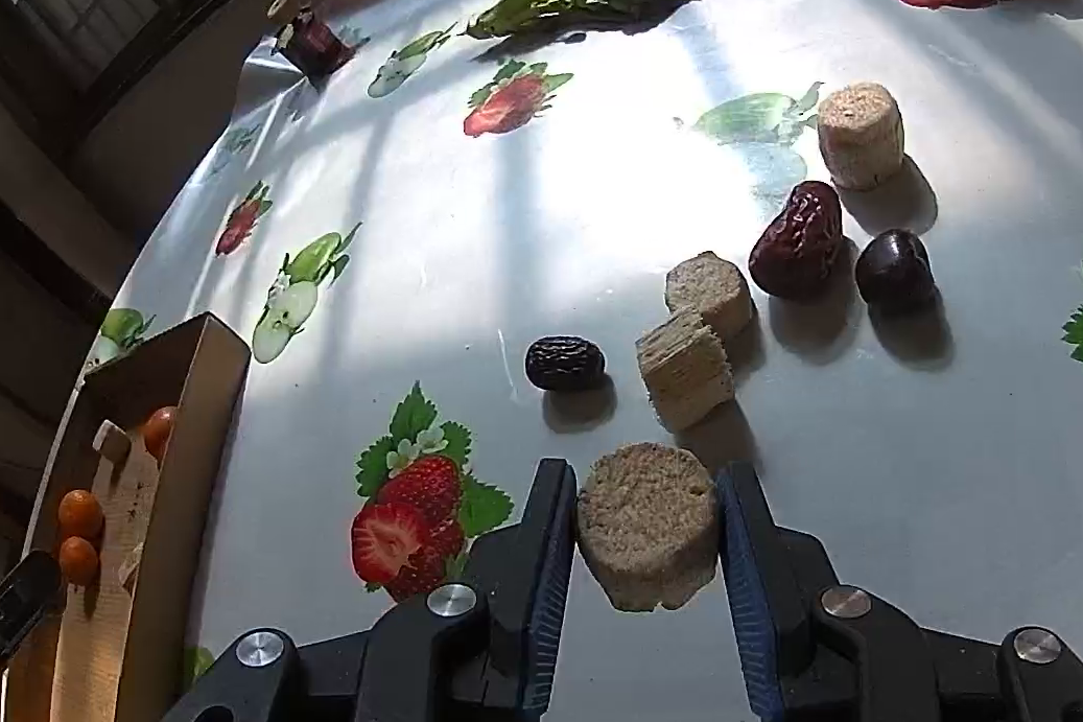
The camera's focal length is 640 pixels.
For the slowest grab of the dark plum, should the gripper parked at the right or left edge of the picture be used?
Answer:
Left
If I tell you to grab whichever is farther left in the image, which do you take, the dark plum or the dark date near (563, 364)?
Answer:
The dark date
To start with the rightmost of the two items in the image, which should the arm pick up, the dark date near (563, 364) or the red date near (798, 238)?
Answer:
The red date
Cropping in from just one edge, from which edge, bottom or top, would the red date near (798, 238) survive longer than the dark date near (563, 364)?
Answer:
Bottom
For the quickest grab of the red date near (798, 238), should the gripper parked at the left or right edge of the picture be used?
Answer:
Right
